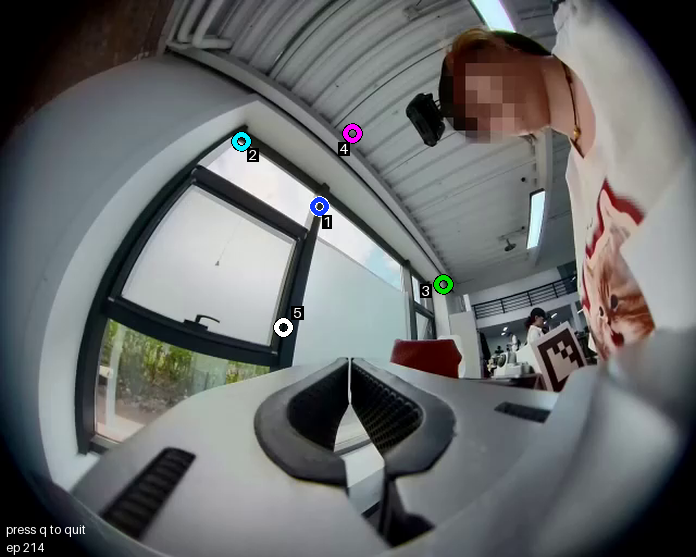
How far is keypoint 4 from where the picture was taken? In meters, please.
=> 1.35
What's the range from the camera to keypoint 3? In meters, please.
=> 2.94
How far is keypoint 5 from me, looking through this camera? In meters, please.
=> 0.85
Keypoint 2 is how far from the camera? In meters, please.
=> 1.04
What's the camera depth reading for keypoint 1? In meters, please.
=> 1.38
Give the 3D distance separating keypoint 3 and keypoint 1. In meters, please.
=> 2.74
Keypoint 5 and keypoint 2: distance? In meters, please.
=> 1.57
